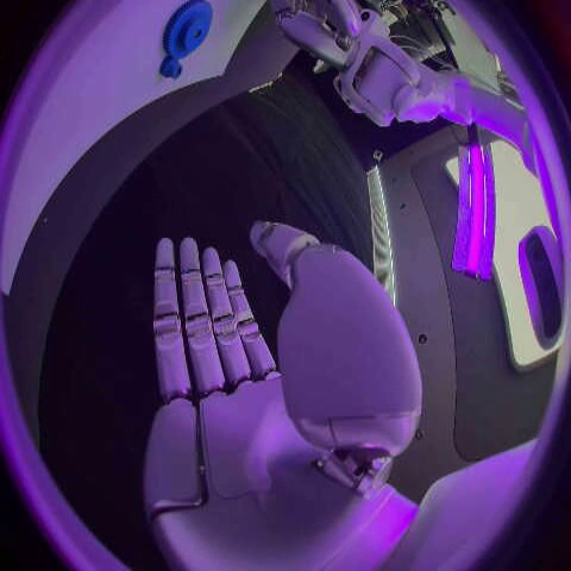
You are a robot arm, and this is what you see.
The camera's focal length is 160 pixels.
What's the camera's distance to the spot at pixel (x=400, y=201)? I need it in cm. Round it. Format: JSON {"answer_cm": 174}
